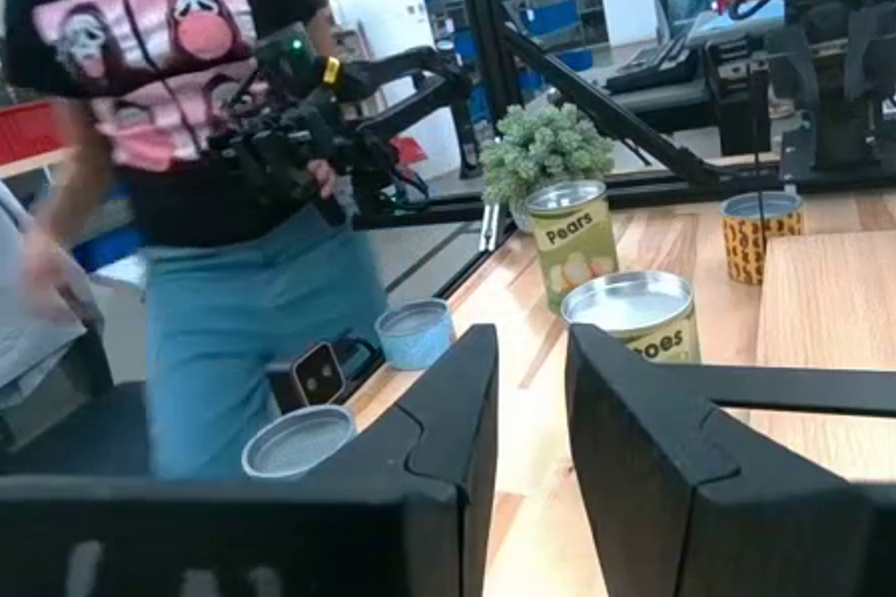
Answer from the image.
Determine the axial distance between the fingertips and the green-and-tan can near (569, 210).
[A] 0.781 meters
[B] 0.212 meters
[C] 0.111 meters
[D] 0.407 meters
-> D
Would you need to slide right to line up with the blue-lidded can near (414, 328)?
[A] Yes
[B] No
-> B
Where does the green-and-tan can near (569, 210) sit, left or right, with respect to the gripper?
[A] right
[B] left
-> A
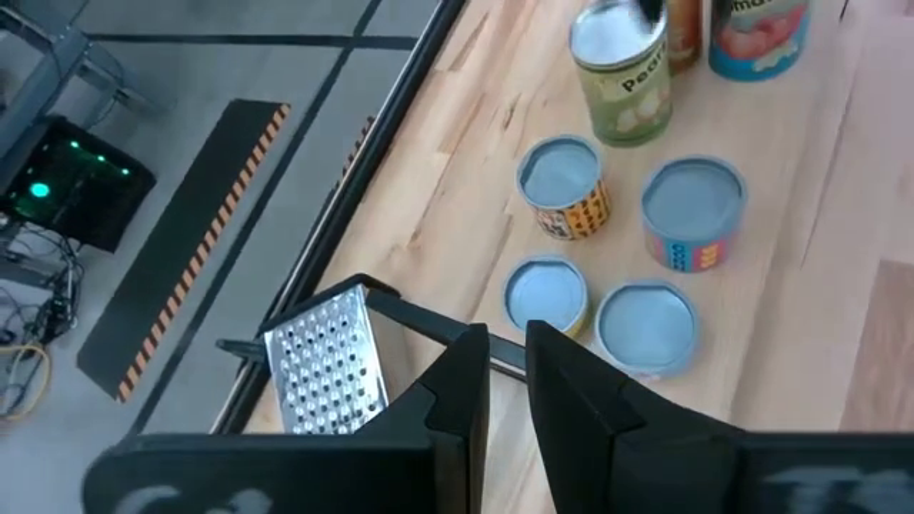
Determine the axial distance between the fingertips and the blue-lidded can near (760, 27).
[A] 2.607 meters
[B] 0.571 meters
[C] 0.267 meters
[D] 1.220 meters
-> C
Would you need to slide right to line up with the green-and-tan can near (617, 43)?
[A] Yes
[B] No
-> A
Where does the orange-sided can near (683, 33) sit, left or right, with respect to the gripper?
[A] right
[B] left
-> A
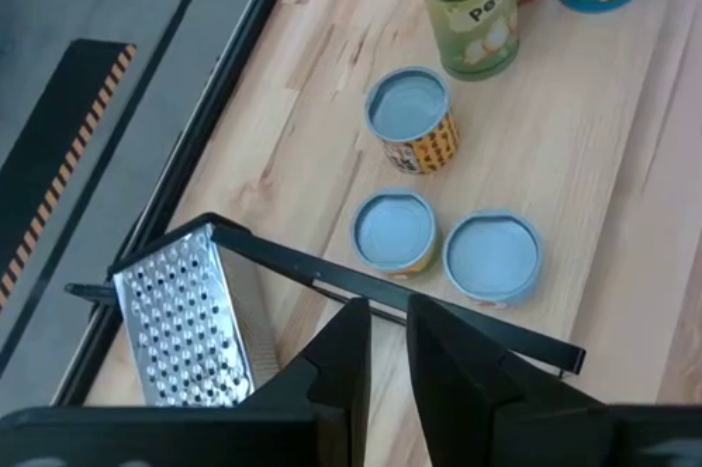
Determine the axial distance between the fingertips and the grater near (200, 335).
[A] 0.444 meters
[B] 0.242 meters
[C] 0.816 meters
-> B
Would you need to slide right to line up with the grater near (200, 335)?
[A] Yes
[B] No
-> B
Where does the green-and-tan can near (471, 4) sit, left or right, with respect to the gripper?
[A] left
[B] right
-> B
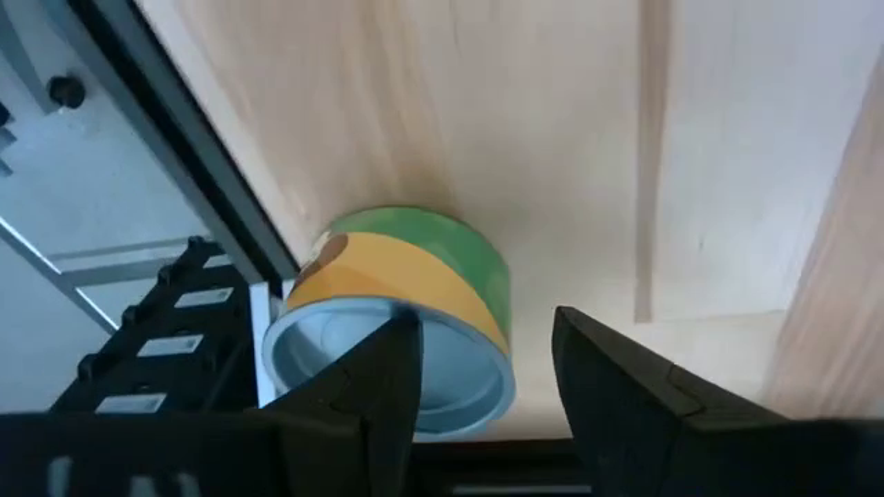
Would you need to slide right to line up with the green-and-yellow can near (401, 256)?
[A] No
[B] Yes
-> A
